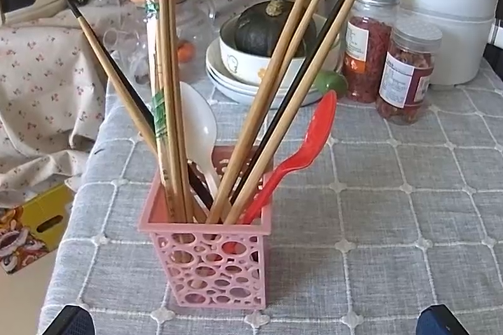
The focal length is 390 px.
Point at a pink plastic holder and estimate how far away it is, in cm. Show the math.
Position in the image: (213, 259)
Endpoints: (151, 238), (266, 245)
Span in the image = sqrt((266 - 151)^2 + (245 - 238)^2) = 115 px
True span ≈ 6.9 cm
Distance from the camera = focal length * true span / span in the image = 390 * 6.9 / 115 = 23.4 cm
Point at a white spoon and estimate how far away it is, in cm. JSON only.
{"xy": [198, 131], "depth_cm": 25.7}
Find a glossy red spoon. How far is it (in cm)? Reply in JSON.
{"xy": [295, 157], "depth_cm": 20.7}
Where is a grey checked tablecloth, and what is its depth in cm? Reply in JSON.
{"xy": [397, 278], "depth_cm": 30.3}
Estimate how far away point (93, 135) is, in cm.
62.7
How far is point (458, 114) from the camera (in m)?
0.463
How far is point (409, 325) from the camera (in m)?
0.273
